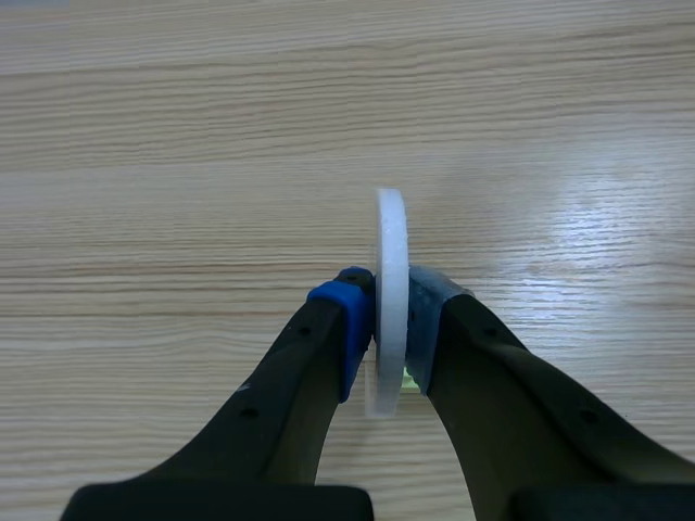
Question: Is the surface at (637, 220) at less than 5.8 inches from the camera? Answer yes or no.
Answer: No

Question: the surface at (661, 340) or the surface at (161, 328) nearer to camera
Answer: The surface at (661, 340), by the look of it.

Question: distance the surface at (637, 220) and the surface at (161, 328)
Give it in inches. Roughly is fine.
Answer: The distance is about 9 inches.

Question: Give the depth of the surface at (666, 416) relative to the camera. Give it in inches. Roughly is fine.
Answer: I'd say 6 inches.

